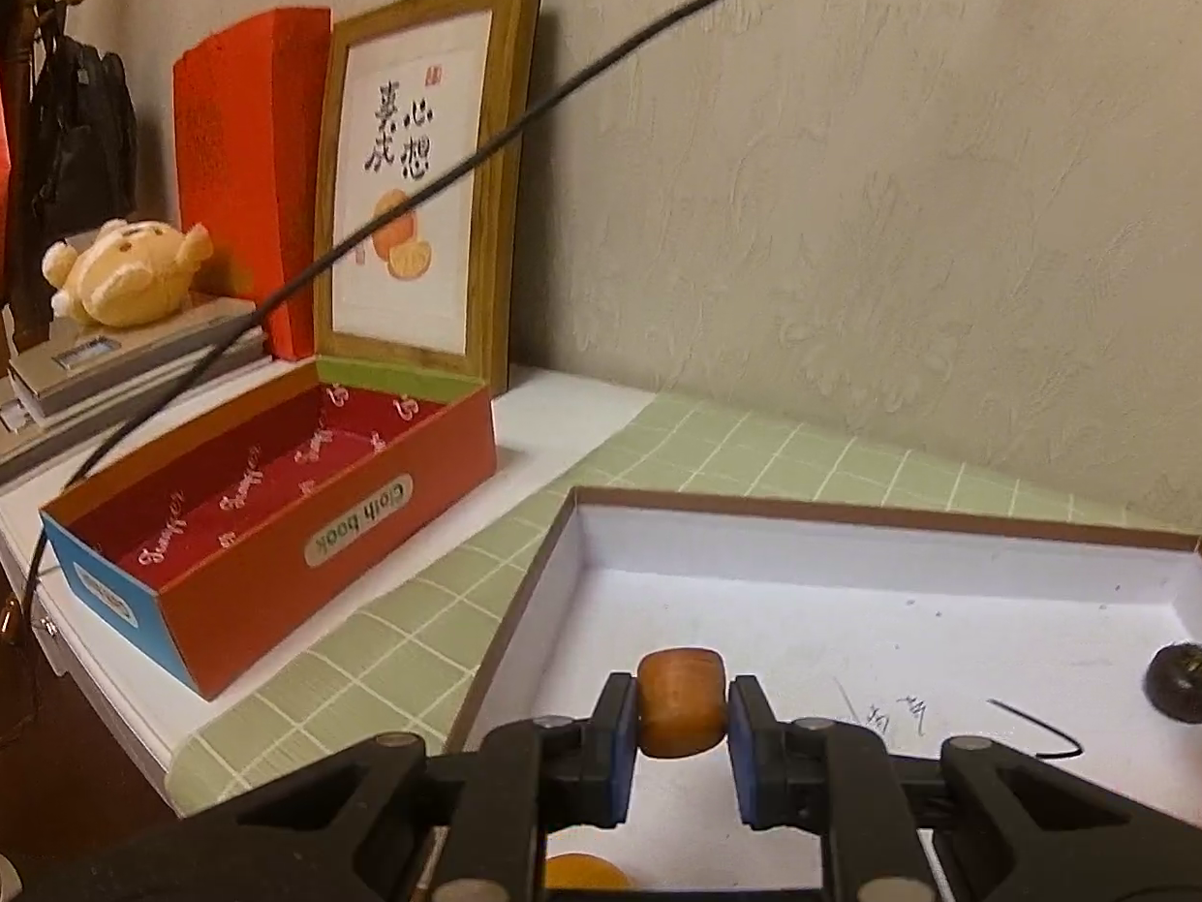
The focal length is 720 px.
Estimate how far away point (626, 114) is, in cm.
47.4
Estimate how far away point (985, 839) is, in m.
0.074
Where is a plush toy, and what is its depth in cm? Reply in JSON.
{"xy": [128, 271], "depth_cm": 50.5}
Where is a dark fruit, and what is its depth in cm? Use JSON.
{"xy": [1181, 683], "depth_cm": 25.3}
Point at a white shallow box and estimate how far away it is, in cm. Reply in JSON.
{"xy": [598, 533], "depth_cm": 33.8}
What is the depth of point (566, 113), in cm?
49.2
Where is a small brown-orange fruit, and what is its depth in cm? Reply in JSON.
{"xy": [682, 714], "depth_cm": 13.6}
